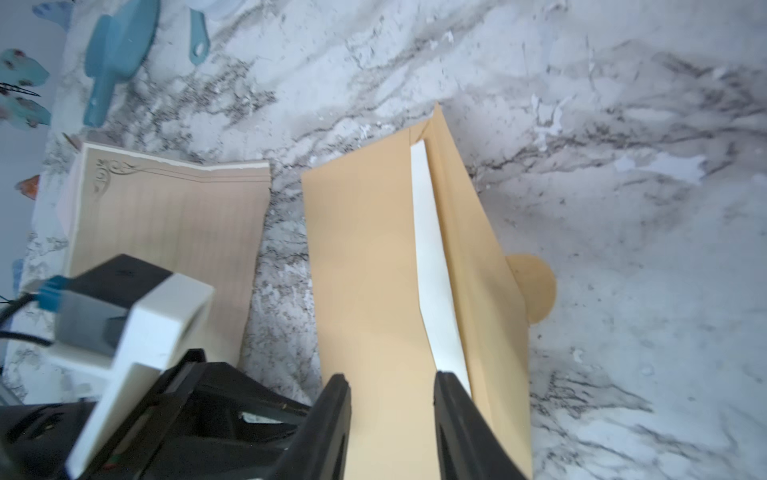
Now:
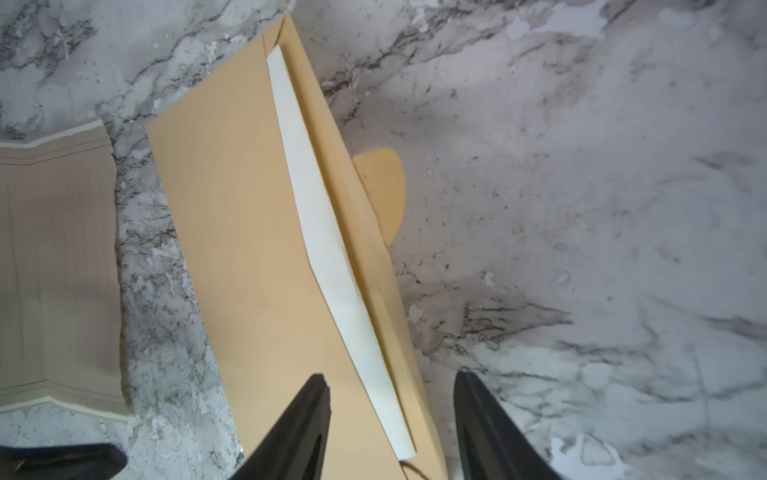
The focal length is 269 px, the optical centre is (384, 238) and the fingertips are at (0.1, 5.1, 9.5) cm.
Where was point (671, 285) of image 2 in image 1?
[753, 401]
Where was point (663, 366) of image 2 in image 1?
[741, 473]
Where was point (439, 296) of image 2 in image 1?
[529, 360]
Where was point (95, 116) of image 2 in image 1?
[262, 159]
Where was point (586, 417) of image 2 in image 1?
out of view
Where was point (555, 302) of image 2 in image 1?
[638, 390]
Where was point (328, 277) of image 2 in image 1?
[435, 326]
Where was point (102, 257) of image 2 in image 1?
[243, 263]
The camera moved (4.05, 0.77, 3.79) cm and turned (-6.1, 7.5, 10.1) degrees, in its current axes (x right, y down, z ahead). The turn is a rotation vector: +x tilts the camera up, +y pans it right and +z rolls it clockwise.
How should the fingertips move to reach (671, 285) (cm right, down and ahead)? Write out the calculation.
Same point in image 1: (753, 401)
Lens distortion: small
With the camera's turn undone = (753, 401) rotated by (6.1, -7.5, -10.1) degrees = (671, 293)
Shift in y = 293 − 285 = 8 px, too small to triangulate
Depth by eye ≈ 9.2 cm
Right of the camera = (x − centre x) × depth ÷ focal length = (671 − 384) × 9.2 ÷ 269 = 9.8 cm
Down from the camera = (y − centre y) × depth ÷ focal length = (285 − 238) × 9.2 ÷ 269 = 1.6 cm
From the fingertips = (right, down, depth) − fingertips = (9.8, 1.6, 9.2) − (0.1, 5.1, 9.5) = (9.7, -3.5, -0.3) cm
Between the fingers? no
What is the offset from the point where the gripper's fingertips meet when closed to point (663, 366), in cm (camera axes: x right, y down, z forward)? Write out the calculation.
Same point in image 1: (741, 473)
Lens distortion: small, but non-square pixels can throw off triangulation
Depth by eye ≈ 9.4 cm
Right of the camera ≈ 9.8 cm
Down from the camera ≈ 4.2 cm
From the fingertips = (right, down, depth) − fingertips = (9.8, 4.2, 9.4) − (0.1, 5.1, 9.5) = (9.7, -0.9, -0.1) cm
Between the fingers? no
